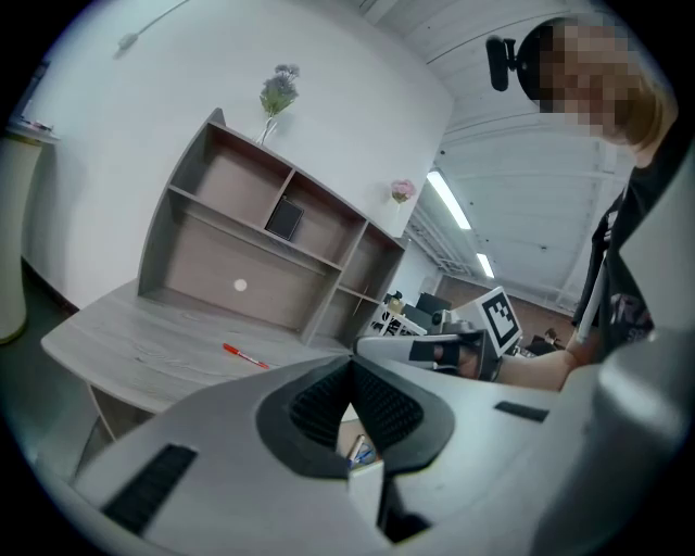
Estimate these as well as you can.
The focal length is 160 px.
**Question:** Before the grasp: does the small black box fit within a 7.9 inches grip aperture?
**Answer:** yes

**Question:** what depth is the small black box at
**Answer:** 18.0 inches

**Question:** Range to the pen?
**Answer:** 13.9 inches

